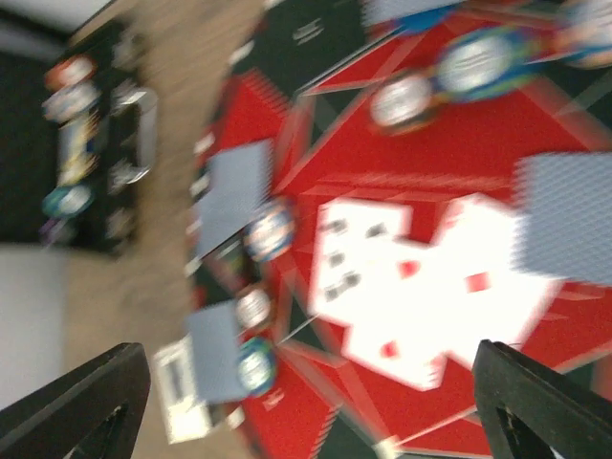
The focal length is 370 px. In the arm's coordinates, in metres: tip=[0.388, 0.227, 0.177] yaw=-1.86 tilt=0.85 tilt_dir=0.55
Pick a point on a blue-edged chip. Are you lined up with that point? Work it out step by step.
Blue-edged chip: at (481, 66)
Going straight down, the gripper lands at: (484, 308)
Error right in the image ~ 0.007 m
Error up in the image ~ 0.134 m
Image right, in the arm's axes = (cos(yaw), sin(yaw)) = (cos(-1.86), sin(-1.86)) = (-0.285, -0.958)
Image up, in the arm's axes = (-sin(yaw), cos(yaw)) = (0.958, -0.285)
Move = error right * image right + error up * image up = 0.007 * (-0.285, -0.958) + 0.134 * (0.958, -0.285) = (0.126, -0.045) m
New position = tip + move = (0.388, 0.227) + (0.126, -0.045) = (0.514, 0.182) m
Length of the move = sqrt(0.126**2 + (-0.045)**2) = 0.134 m
Lined up (within 0.02 m)? 0.134 >= 0.02, so no
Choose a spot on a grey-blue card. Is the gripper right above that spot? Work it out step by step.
Grey-blue card: at (213, 329)
Going straight down, the gripper lands at: (484, 308)
Error right in the image ~ -0.235 m
Error up in the image ~ -0.039 m
Image right, in the arm's axes = (cos(yaw), sin(yaw)) = (cos(-1.86), sin(-1.86)) = (-0.285, -0.958)
Image up, in the arm's axes = (-sin(yaw), cos(yaw)) = (0.958, -0.285)
Move = error right * image right + error up * image up = -0.235 * (-0.285, -0.958) + (-0.039) * (0.958, -0.285) = (0.030, 0.236) m
New position = tip + move = (0.388, 0.227) + (0.030, 0.236) = (0.418, 0.463) m
Length of the move = sqrt(0.030**2 + 0.236**2) = 0.238 m
Lined up (within 0.02 m)? 0.238 >= 0.02, so no
